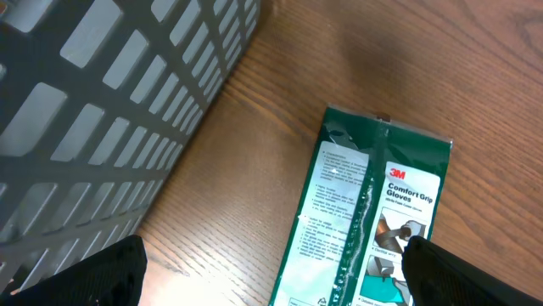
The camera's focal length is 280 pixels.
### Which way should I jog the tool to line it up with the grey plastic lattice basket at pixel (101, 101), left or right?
left

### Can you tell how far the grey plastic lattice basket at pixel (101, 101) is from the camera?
12.2 centimetres

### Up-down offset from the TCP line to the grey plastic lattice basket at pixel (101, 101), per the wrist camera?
up: 3.9 centimetres

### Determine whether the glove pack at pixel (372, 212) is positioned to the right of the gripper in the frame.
yes

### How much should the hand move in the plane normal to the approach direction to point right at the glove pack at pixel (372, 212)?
right: 9.9 centimetres, then down: 10.0 centimetres

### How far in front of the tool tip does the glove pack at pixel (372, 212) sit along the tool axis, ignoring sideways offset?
14.9 centimetres

